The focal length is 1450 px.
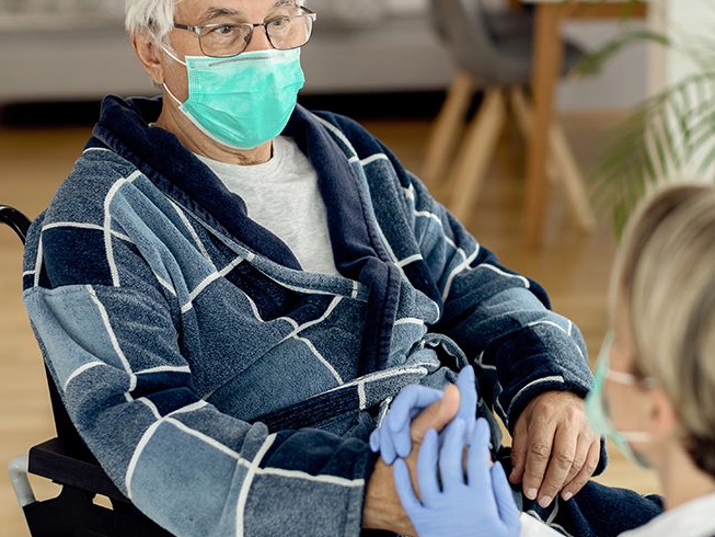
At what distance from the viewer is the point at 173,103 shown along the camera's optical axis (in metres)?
1.62

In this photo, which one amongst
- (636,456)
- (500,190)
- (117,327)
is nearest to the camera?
(636,456)

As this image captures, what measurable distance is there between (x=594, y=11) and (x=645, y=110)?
1075 millimetres

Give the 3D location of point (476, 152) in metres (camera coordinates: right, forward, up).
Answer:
(0.34, 4.14, 0.33)

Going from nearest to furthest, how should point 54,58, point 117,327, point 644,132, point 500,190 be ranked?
1. point 117,327
2. point 644,132
3. point 500,190
4. point 54,58

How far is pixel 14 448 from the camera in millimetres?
2864

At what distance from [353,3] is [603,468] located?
4.02 meters

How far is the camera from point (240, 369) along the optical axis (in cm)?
146

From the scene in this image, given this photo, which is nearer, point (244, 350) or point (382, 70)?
point (244, 350)

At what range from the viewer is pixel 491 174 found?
481 centimetres

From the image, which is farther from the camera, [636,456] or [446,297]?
[446,297]

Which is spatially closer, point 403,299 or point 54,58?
point 403,299

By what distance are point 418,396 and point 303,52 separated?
4.13 m

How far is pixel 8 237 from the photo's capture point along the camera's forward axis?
14.1 feet

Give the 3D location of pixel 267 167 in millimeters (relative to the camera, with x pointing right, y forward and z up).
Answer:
(-101, 1643, 114)

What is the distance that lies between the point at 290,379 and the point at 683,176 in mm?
1920

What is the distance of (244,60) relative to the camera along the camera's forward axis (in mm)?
1572

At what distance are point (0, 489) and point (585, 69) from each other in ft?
4.56

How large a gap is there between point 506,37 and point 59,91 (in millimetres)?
2030

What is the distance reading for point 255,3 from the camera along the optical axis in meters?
1.54

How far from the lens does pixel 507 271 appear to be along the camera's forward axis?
1698 millimetres

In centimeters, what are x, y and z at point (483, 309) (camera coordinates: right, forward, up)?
(14, 165, -5)

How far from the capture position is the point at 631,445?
107 centimetres
